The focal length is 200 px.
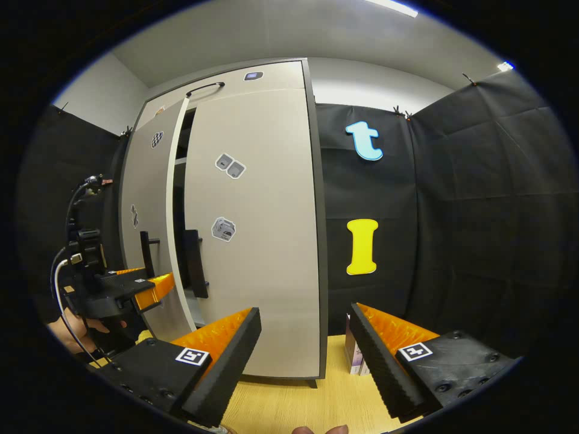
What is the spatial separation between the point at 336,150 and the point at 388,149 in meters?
0.297

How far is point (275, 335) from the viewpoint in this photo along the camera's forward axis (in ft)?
1.076

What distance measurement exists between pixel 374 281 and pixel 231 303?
0.789m

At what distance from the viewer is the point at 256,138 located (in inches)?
13.05

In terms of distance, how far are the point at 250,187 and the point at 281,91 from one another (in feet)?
0.832

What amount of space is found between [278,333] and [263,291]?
0.118 meters

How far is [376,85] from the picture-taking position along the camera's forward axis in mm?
1027

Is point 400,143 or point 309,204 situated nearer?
point 309,204

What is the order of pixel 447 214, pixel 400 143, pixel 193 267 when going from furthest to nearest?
pixel 400 143 > pixel 447 214 > pixel 193 267

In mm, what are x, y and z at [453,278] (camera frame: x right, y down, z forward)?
(759, 320, 616)

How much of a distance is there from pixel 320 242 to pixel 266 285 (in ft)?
0.431

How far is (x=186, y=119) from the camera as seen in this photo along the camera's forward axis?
41.1cm

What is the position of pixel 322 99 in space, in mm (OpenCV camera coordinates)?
(198, -855, 1014)

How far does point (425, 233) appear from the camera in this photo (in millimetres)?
805

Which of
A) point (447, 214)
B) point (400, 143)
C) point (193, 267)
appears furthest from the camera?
point (400, 143)

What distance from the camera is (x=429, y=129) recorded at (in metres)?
0.762

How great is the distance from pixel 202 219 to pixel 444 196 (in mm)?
982

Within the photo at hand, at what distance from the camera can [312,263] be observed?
32.3 centimetres

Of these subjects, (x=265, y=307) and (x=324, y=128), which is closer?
(x=265, y=307)

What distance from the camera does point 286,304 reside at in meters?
0.325

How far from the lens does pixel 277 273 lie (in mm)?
326

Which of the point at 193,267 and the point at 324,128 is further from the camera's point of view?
the point at 324,128

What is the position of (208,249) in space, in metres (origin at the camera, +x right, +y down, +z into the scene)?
(-0.150, 0.068, 0.331)
